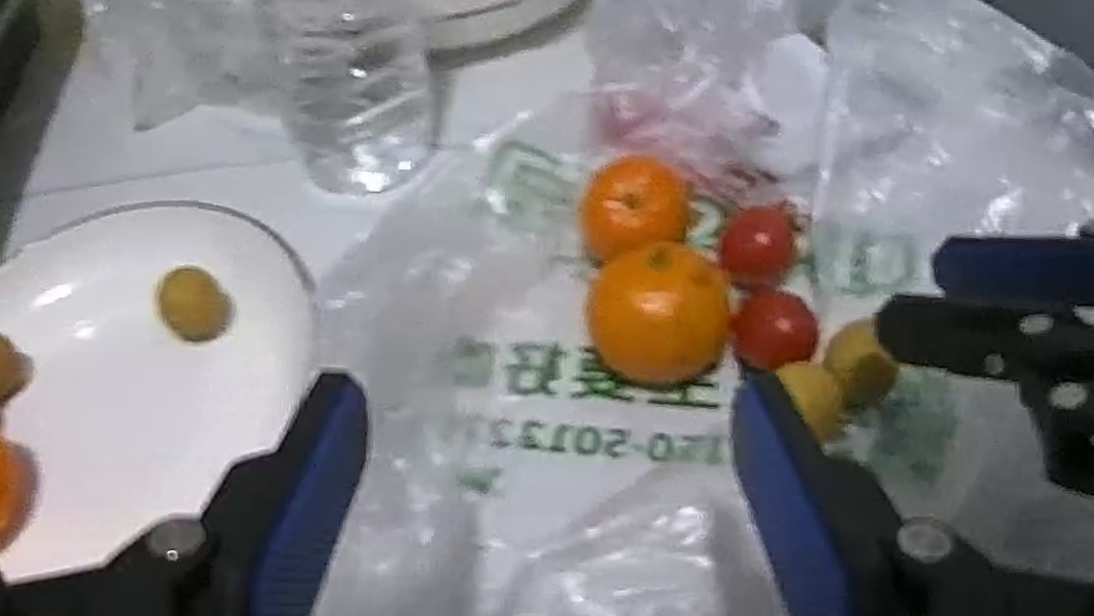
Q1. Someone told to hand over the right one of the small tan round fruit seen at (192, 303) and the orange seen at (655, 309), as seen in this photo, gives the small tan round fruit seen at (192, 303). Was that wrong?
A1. yes

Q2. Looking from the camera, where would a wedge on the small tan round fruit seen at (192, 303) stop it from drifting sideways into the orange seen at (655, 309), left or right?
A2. right

